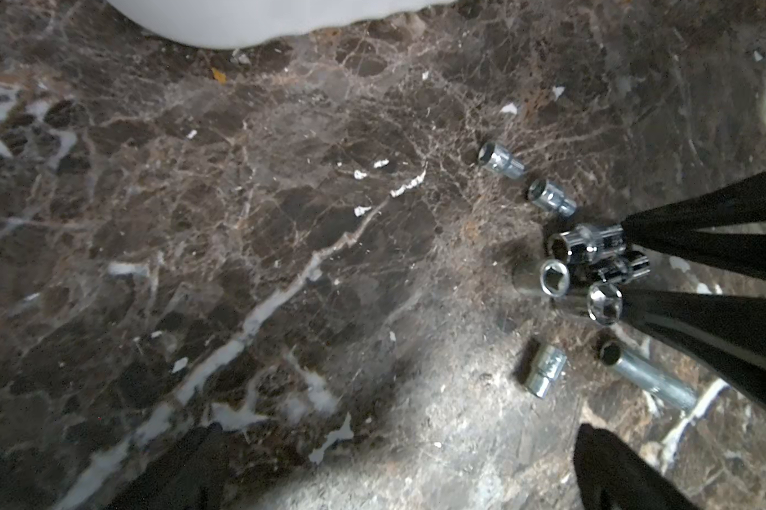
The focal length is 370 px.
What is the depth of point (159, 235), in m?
0.12
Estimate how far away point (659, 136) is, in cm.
19.4
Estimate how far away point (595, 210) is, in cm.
17.4
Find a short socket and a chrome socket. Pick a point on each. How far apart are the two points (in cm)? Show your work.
Short socket: pixel (546, 194), depth ≈ 15.8 cm
Chrome socket: pixel (539, 277), depth ≈ 15.3 cm
Difference in the image plane ≈ 3.3 cm
Depth difference = 15.8 - 15.3 = 0.5 cm
Total distance = sqrt(difference in the image plane^2 + depth difference^2) = sqrt(3.3^2 + 0.5^2) = 3.3 cm
